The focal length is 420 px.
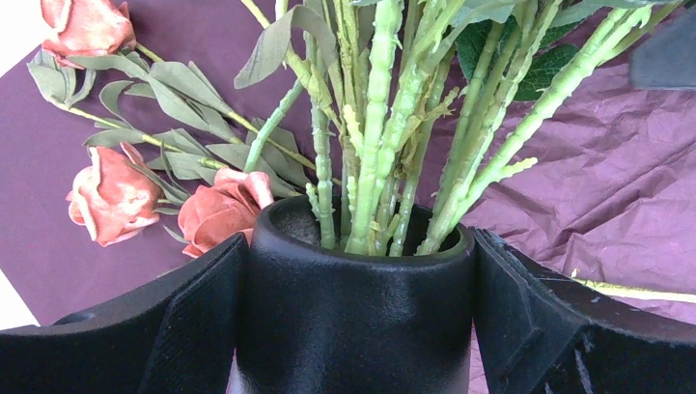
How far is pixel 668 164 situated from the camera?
0.677 feet

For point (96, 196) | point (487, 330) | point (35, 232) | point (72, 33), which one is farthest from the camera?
point (35, 232)

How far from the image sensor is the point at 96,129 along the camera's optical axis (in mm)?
244

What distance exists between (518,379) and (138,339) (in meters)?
0.084

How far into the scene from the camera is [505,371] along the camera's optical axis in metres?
0.109

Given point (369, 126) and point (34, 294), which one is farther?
point (34, 294)

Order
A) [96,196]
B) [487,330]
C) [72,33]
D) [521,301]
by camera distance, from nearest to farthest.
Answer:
[521,301]
[487,330]
[96,196]
[72,33]

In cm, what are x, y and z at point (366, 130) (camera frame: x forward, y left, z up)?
(11.5, -0.5, 1.8)

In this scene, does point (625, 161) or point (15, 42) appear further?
point (15, 42)

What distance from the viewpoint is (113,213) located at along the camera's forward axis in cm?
20.8

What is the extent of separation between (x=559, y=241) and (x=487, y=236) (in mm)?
101

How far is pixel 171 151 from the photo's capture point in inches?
8.83

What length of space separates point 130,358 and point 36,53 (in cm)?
25.6

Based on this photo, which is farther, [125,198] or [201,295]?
[125,198]

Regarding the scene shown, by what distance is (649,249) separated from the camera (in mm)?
209

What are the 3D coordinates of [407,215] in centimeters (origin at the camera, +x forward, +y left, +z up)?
(12.9, -1.9, -0.6)

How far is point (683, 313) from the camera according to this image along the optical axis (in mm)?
207

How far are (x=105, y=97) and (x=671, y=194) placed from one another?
313mm

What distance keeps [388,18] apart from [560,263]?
0.169 m

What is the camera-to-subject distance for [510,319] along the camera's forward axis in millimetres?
105

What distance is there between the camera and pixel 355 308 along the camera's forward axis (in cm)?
10.3

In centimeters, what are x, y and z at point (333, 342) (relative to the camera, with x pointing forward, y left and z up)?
(10.4, 0.3, -3.6)

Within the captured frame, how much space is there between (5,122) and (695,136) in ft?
1.257
